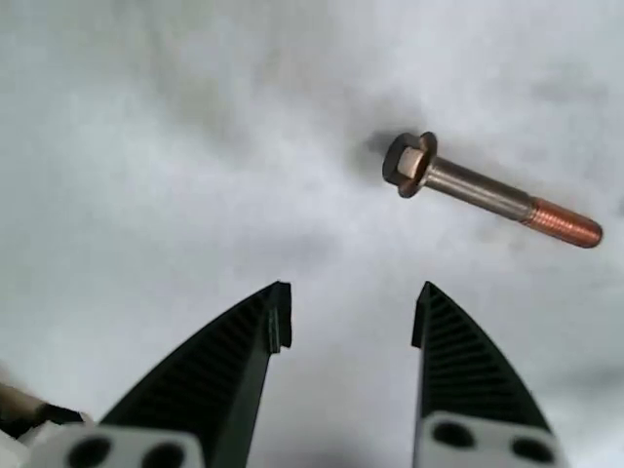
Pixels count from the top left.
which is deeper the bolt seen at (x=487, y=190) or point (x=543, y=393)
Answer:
point (x=543, y=393)
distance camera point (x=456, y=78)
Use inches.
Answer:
about 5.3in
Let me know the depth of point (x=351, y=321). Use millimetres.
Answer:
about 178mm
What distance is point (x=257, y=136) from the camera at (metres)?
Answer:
about 0.149m
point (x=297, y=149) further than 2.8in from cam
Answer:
yes
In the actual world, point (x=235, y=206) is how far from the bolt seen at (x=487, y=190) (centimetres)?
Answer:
about 8.7cm
